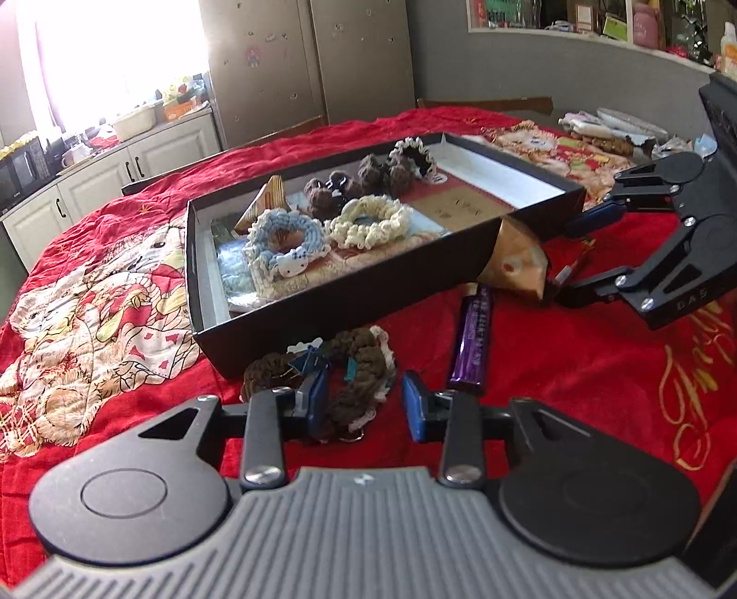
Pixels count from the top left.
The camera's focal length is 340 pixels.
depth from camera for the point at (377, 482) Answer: 5.6 centimetres.
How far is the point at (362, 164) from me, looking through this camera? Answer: 33.9 centimetres.
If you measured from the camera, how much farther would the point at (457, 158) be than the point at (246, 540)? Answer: 35.5 centimetres.
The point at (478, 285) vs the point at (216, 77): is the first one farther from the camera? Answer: Nope.
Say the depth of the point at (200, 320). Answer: 18.6 centimetres.
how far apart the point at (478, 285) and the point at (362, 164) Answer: 19.3 centimetres.
